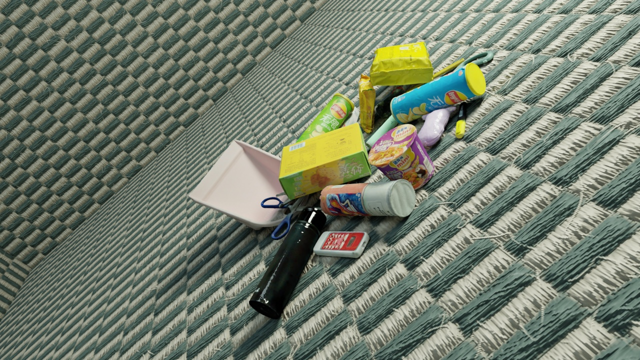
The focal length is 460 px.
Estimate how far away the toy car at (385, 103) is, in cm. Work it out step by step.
Opposite edges: (398, 86), (376, 117)
Actual size across the view ≈ 10.0 cm
Size in the image = √((398 − 376)² + (117 − 86)²) = 38 px
Distance from the camera = focal length × actual size / size in the image = 460 × 10.0 / 38 = 121.1 cm
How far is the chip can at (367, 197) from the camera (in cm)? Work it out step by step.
Opposite edges: (319, 197), (416, 197)
Actual size across the view ≈ 19.7 cm
Size in the image = 416 − 319 = 97 px
Distance from the camera = focal length × actual size / size in the image = 460 × 19.7 / 97 = 93.4 cm
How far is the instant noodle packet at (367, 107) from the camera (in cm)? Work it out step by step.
Opposite edges: (366, 74), (368, 133)
Actual size across the view ≈ 15.6 cm
Size in the image = √((368 − 366)² + (133 − 74)²) = 59 px
Distance from the camera = focal length × actual size / size in the image = 460 × 15.6 / 59 = 121.6 cm
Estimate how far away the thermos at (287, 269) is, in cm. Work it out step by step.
Opposite edges: (318, 207), (261, 314)
Actual size across the view ≈ 25.5 cm
Size in the image = √((318 − 261)² + (314 − 207)²) = 121 px
Distance from the camera = focal length × actual size / size in the image = 460 × 25.5 / 121 = 96.9 cm
